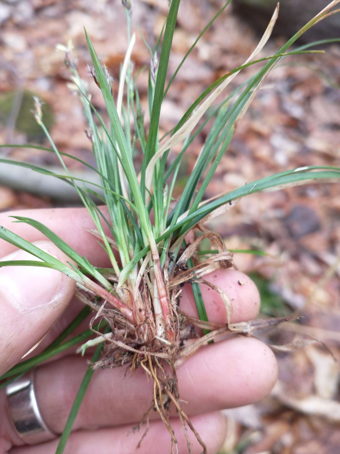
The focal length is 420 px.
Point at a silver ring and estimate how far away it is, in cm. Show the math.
Pixel: (26, 411)
Opposite edges: (16, 380), (37, 442)
Size in pixels = sqrt((37 - 16)**2 + (442 - 380)**2) = 65 px
Physical size ~ 2.0 cm
Depth = focal length * physical size / size in pixels = 420 * 2.0 / 65 = 12.9 cm
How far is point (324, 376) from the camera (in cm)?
15.7
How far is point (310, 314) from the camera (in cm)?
16.9
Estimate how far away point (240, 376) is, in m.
0.115
